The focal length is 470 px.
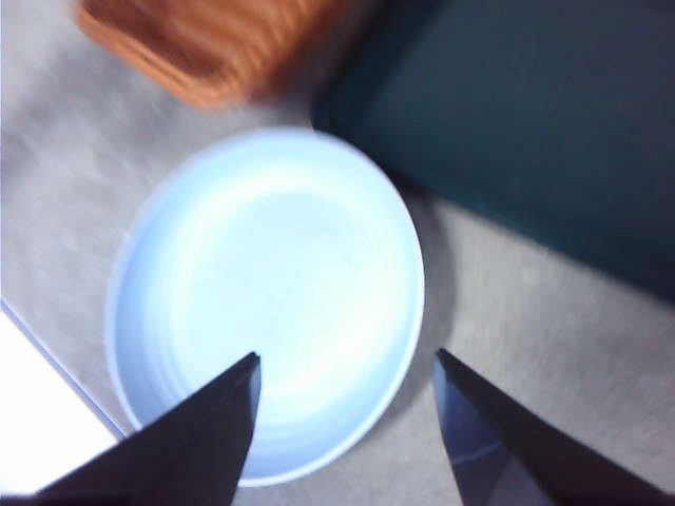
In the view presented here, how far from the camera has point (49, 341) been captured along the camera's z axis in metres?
0.348

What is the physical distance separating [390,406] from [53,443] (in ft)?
0.786

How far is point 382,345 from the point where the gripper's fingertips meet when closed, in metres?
0.135

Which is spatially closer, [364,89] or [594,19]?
[594,19]

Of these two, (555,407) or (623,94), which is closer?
(555,407)

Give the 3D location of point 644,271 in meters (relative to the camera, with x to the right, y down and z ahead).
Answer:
(0.135, 0.009, 0.215)

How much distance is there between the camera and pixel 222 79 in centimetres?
26.9

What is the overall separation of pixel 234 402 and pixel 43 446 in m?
0.309

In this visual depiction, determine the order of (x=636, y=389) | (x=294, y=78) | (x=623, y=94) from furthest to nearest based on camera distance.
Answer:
(x=294, y=78), (x=623, y=94), (x=636, y=389)

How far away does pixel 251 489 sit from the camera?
0.263 metres

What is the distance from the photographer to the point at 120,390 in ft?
0.928

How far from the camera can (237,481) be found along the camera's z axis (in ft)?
0.341

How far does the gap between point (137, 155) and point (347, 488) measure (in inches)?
10.99

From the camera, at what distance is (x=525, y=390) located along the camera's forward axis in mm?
224

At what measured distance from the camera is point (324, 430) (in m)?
0.248

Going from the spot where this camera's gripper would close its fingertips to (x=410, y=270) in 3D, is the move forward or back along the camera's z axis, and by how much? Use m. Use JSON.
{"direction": "forward", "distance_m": 0.131}

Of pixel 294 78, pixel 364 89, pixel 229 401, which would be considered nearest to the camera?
pixel 229 401

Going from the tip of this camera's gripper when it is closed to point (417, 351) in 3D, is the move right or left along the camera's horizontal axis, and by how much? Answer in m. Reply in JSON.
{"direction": "right", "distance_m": 0.036}

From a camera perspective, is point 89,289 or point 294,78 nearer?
point 294,78

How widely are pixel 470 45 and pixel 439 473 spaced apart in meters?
0.234

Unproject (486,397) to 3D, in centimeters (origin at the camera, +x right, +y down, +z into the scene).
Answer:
(2.7, 2.9, 9.3)

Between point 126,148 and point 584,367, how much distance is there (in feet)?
1.133

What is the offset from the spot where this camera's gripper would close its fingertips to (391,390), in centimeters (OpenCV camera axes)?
(2.1, 3.8, 10.8)

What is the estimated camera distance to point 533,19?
26.9cm

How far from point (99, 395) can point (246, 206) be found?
16.0cm

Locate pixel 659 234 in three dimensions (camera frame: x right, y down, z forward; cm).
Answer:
(14.3, -0.8, 21.7)

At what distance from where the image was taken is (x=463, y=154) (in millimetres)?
263
